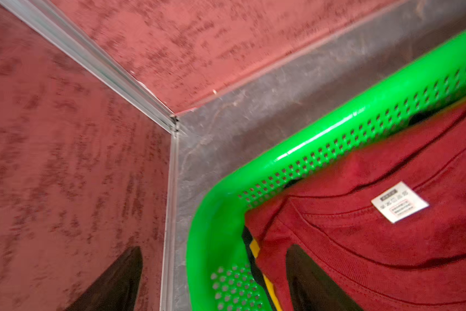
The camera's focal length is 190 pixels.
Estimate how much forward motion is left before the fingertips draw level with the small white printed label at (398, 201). 4.9 centimetres
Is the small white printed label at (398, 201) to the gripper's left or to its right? right
